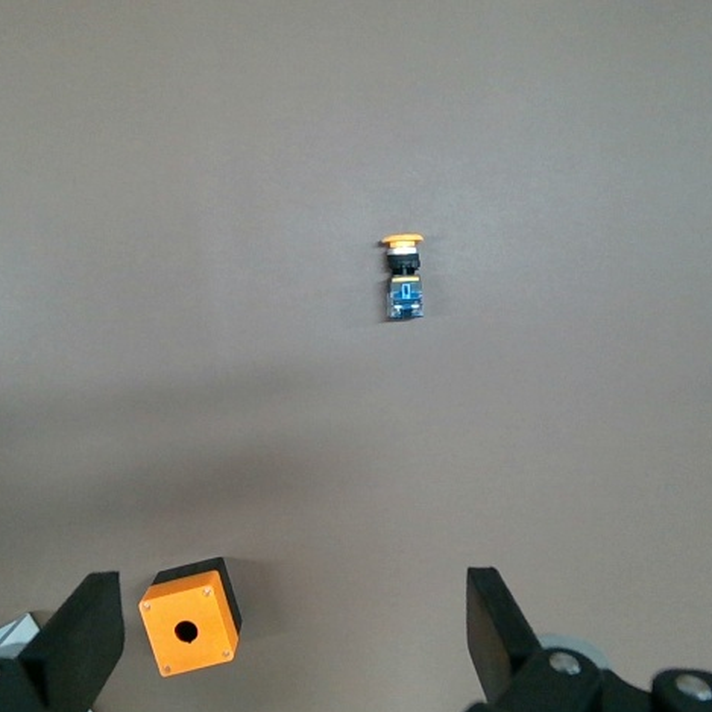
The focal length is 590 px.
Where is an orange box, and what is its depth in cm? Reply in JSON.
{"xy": [190, 617], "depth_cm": 54.5}
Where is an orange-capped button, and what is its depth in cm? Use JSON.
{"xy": [403, 274], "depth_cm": 54.3}
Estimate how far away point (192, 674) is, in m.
0.619
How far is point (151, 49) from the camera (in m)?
0.545
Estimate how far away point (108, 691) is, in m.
0.620
